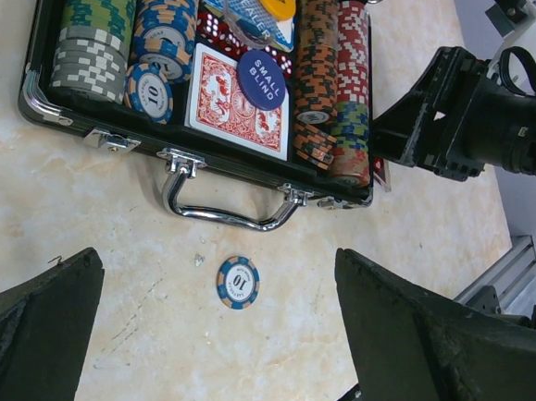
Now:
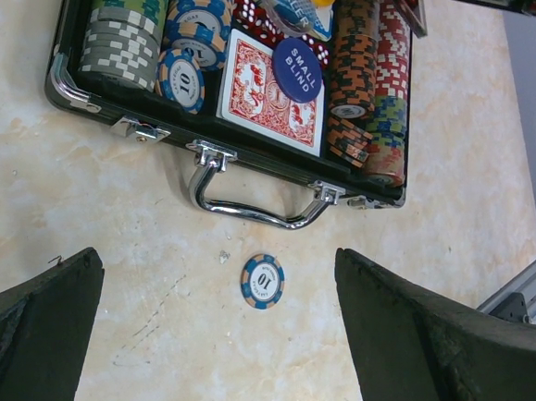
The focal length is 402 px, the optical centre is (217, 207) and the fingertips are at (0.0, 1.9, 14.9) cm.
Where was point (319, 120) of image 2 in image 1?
[285, 126]
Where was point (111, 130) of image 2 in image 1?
[84, 142]
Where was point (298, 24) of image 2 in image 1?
[260, 37]
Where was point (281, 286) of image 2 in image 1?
[257, 286]
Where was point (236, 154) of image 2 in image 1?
[204, 160]
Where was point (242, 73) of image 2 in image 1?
[207, 84]
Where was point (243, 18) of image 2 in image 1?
[208, 33]
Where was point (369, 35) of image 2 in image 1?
[329, 45]
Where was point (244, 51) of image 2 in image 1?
[210, 63]
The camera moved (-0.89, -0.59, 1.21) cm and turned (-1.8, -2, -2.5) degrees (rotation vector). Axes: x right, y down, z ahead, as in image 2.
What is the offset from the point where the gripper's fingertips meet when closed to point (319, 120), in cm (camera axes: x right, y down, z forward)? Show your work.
Same point in image 1: (285, 126)
Lens distortion: small
Corrected for the turn = (285, 126) rotated by (1.8, 2, 2.5) degrees = (304, 116)
Parallax in x = 304 - 319 = -15 px
Pixels from centre = 304 - 217 = 87 px
Depth = (focal length · move right - pixels from centre · move ahead) / parallax = (402 · (-0.89) - 87 · 1.21) / (-15) = (-357.78 - 105.27) / (-15) = -463.05 / (-15) = 30.9 cm
Right of the camera = (x - centre x) · depth / focal length = (319 - 217) · 30.9 / 402 = 7.8 cm
Down from the camera = (y - centre y) · depth / focal length = (120 - 207) · 30.9 / 402 = -6.7 cm
From the fingertips = (right, down, depth) - fingertips = (7.8, -6.7, 30.9) - (0.0, 1.9, 14.9) = (7.8, -8.6, 16.0) cm
Between the fingers? no
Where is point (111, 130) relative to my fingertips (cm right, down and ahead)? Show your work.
Same point in image 1: (84, 142)
Lens distortion: small
Corrected for the turn = (84, 142) rotated by (1.8, 2, 2.5) degrees = (102, 124)
Parallax in x = 102 - 111 = -9 px, too small to triangulate
Depth ≈ 23.3 cm
Right of the camera = (x - centre x) · depth / focal length = (111 - 217) · 23.3 / 402 = -6.1 cm
Down from the camera = (y - centre y) · depth / focal length = (130 - 207) · 23.3 / 402 = -4.5 cm
From the fingertips = (right, down, depth) - fingertips = (-6.1, -4.5, 23.3) - (0.0, 1.9, 14.9) = (-6.1, -6.4, 8.4) cm
Between the fingers? no
